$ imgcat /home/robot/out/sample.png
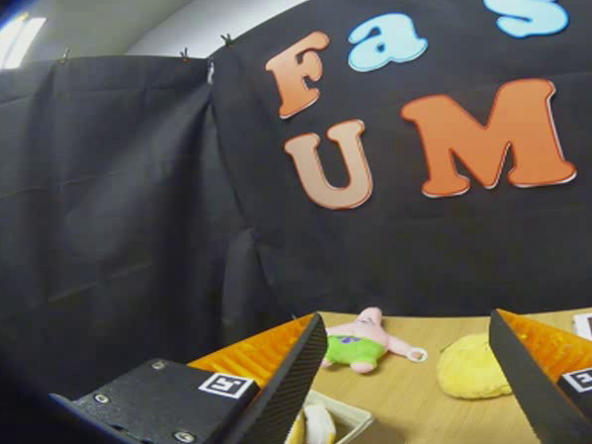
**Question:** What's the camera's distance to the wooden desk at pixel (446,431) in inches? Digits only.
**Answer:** 13.7

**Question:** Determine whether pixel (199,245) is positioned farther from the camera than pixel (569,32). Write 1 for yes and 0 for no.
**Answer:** 1

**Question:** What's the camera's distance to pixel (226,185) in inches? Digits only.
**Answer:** 46.6

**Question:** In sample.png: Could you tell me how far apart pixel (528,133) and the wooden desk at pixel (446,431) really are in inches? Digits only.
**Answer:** 26.5

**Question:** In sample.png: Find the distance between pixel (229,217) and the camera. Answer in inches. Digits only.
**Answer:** 46.4

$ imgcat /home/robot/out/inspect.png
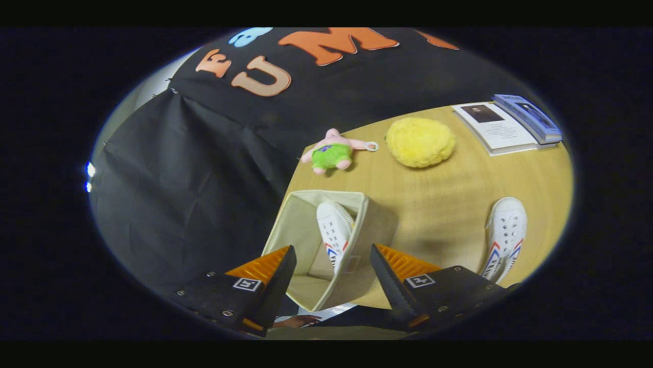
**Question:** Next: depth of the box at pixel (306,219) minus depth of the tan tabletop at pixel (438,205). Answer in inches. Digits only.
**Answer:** 3.1

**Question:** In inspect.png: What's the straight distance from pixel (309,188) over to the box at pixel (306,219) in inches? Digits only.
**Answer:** 10.0

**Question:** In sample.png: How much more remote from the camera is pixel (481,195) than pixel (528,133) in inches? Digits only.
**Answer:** 4.2

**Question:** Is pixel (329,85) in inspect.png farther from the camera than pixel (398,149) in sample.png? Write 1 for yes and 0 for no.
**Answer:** 0

